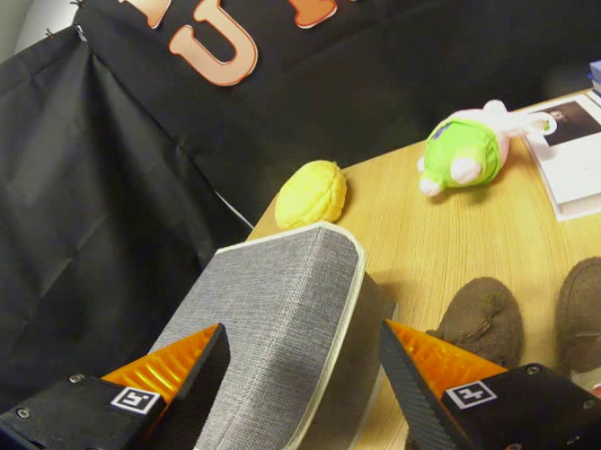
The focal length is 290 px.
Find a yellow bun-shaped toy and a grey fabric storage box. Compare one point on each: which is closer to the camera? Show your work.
Yellow bun-shaped toy: at (310, 195), depth ≈ 56.4 cm
Grey fabric storage box: at (278, 319), depth ≈ 20.6 cm
Depths: 20.6 < 56.4
Closer to the camera: grey fabric storage box
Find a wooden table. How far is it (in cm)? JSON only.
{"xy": [438, 229], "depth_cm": 40.3}
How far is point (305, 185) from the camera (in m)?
0.58
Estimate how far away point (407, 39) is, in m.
0.54
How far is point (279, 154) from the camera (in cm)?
96.4
